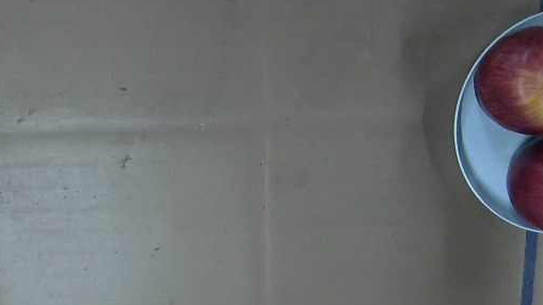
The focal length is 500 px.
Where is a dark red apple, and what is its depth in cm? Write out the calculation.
Position in the image: (525, 80)
Edge pixels: (525, 28), (525, 133)
Size in the image = 133 - 28 = 105 px
Physical size ≈ 7.6 cm
Distance from the camera = focal length * physical size / size in the image = 500 * 7.6 / 105 = 36.2 cm
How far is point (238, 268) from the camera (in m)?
0.437
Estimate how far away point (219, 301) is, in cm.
44.2
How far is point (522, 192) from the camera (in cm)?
38.3
